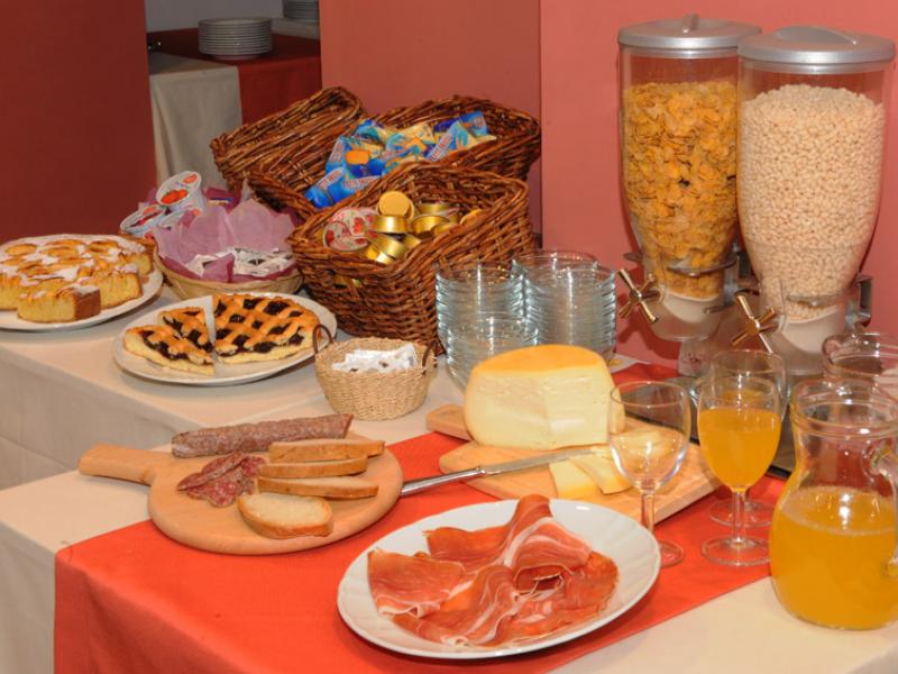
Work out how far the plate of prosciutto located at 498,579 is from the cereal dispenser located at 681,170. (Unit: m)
0.6 m
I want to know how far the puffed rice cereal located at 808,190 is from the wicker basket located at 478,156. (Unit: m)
0.7 m
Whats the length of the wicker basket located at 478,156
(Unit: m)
0.4 m
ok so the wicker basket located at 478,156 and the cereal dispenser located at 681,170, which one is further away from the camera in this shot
The wicker basket
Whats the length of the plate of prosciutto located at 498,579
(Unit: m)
0.3 m
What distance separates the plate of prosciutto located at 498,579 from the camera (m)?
1.9 m
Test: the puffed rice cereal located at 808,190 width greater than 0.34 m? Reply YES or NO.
NO
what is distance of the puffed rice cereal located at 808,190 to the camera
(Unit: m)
2.2 m
